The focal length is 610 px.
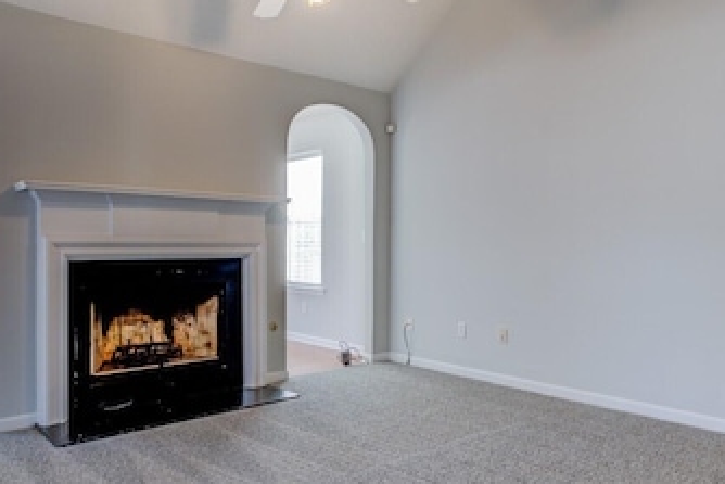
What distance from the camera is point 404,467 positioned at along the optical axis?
3.09m

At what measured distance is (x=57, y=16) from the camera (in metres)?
4.03

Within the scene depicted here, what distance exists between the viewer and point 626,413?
159 inches

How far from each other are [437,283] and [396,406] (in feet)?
4.91

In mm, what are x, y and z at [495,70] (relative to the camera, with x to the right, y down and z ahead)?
(1086, -1371, 4974)

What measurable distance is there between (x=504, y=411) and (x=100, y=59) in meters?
3.61

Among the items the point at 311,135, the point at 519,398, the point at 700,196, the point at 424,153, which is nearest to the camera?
the point at 700,196

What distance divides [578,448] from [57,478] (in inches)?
108

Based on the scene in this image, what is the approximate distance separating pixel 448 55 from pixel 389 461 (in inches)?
141

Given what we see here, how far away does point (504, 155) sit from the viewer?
489 cm

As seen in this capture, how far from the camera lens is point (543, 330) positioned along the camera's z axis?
15.0ft

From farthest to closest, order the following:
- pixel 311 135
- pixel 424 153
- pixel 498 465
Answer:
pixel 311 135 > pixel 424 153 > pixel 498 465

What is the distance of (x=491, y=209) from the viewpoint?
4968 millimetres

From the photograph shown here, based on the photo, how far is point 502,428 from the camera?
12.2 feet

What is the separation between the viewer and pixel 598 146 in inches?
168

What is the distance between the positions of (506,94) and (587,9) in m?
0.84

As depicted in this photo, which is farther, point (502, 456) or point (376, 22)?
point (376, 22)

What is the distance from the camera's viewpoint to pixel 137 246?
13.9 ft

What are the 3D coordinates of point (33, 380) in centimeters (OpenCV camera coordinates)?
(-208, 89, 390)

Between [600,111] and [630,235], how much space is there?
897 millimetres

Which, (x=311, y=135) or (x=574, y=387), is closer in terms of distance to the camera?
(x=574, y=387)

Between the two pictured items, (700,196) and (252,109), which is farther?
(252,109)

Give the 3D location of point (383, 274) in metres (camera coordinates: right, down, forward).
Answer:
(0.21, 0.33, 5.84)
